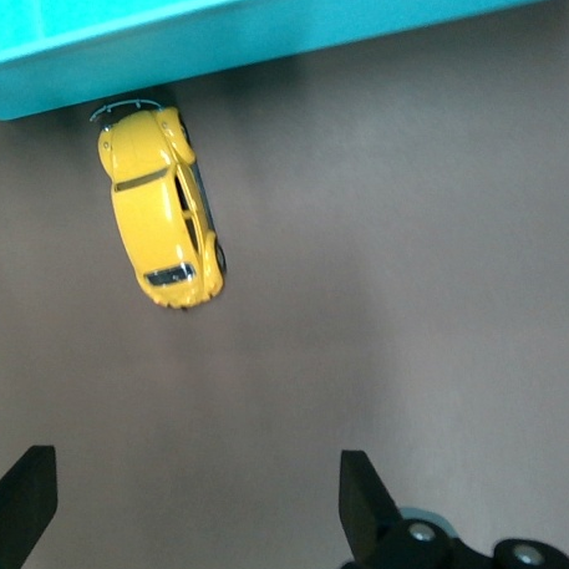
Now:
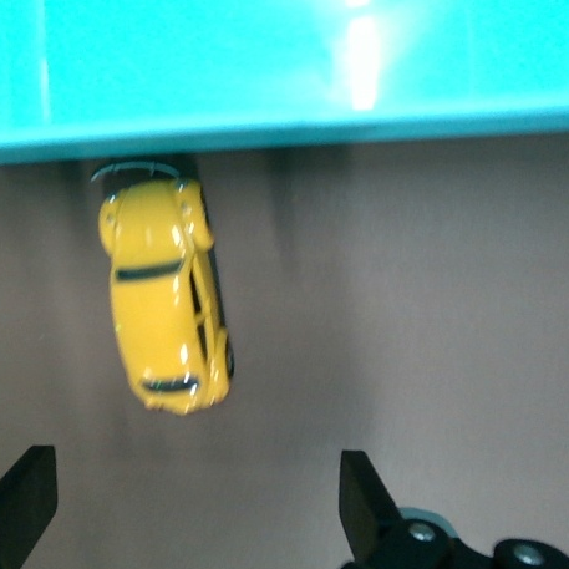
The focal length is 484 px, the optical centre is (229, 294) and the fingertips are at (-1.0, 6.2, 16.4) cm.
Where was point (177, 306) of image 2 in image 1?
[166, 205]
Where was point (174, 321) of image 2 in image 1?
[164, 217]
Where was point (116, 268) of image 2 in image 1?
[115, 183]
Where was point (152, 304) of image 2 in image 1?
[145, 205]
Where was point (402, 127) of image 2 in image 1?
[333, 23]
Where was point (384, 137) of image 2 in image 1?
[323, 43]
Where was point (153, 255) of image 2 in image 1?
[143, 166]
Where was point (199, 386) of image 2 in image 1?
[195, 275]
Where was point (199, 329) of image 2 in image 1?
[188, 222]
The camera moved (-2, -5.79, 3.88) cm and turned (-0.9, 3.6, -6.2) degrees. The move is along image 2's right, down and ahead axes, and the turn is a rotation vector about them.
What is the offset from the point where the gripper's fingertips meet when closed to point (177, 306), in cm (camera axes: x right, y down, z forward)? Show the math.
In image 1: (166, 205)
Lens distortion: small
Without the rotation = (166, 205) rotated by (0.9, -3.6, 6.2) degrees = (145, 188)
Shift in y = 188 − 306 = -118 px
Pixels from centre = 188 − 294 = -106 px
Depth = (focal length × move down − pixels from centre × move ahead) ÷ shift = (484 × (-5.79) − (-106) × 3.88) ÷ (-118) = (-2802.36 − (-411.28)) ÷ (-118) = -2391.08 ÷ (-118) = 20.3 cm
Right of the camera = (x − centre x) × depth ÷ focal length = (177 − 229) × 20.3 ÷ 484 = -2.2 cm
Down from the camera = (y − centre y) × depth ÷ focal length = (306 − 294) × 20.3 ÷ 484 = 0.5 cm
From the fingertips = (right, down, depth) − fingertips = (-2.2, 0.5, 20.3) − (-1.0, 6.2, 16.4) = (-1.2, -5.7, 3.9) cm
Between the fingers? no
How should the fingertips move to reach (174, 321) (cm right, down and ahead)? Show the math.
In image 1: (164, 217)
Lens distortion: small
Without the rotation = (164, 217) rotated by (0.9, -3.6, 6.2) degrees = (142, 200)
Shift in y = 200 − 321 = -121 px
Pixels from centre = 200 − 294 = -94 px
Depth = (focal length × move down − pixels from centre × move ahead) ÷ shift = (484 × (-5.79) − (-94) × 3.88) ÷ (-121) = (-2802.36 − (-364.72)) ÷ (-121) = -2437.64 ÷ (-121) = 20.1 cm
Right of the camera = (x − centre x) × depth ÷ focal length = (174 − 229) × 20.1 ÷ 484 = -2.3 cm
Down from the camera = (y − centre y) × depth ÷ focal length = (321 − 294) × 20.1 ÷ 484 = 1.1 cm
From the fingertips = (right, down, depth) − fingertips = (-2.3, 1.1, 20.1) − (-1.0, 6.2, 16.4) = (-1.3, -5.1, 3.7) cm
Between the fingers? no
